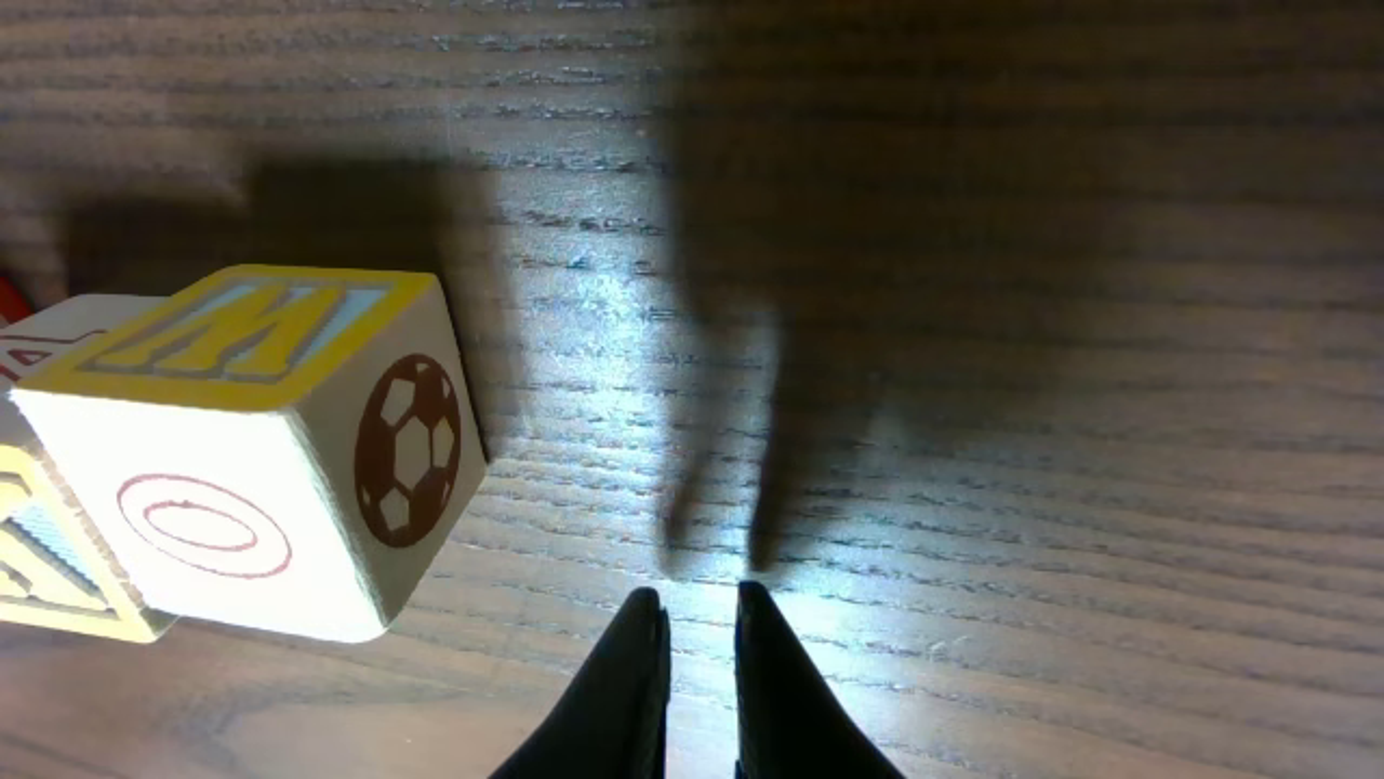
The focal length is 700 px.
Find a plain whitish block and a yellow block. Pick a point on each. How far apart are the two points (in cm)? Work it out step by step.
Plain whitish block: pixel (256, 423), depth ~ 6.0 cm
Yellow block: pixel (247, 338), depth ~ 7.0 cm
Gap in the image plane ~ 1.1 cm
Depth gap = 7.0 - 6.0 = 1.0 cm
Straight-line distance = sqrt(gap in the image plane**2 + depth gap**2) = sqrt(1.1**2 + 1.0**2) = 1.5 cm
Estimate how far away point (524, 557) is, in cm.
10.6
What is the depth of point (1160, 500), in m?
0.079
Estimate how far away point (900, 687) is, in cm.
10.5
